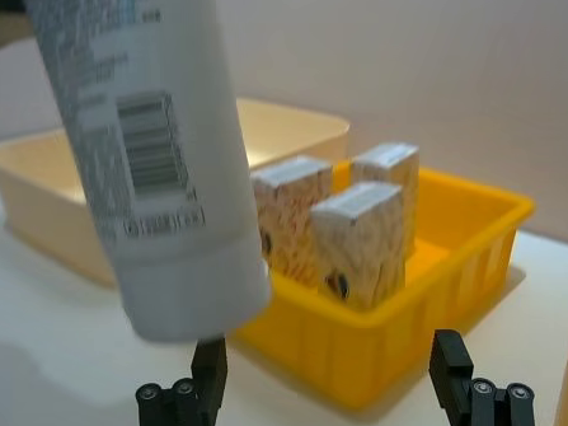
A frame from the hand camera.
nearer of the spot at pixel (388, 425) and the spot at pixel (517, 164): The spot at pixel (388, 425)
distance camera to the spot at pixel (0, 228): 20 in
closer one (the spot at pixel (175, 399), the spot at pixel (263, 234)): The spot at pixel (175, 399)
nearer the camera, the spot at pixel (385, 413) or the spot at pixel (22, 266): The spot at pixel (385, 413)
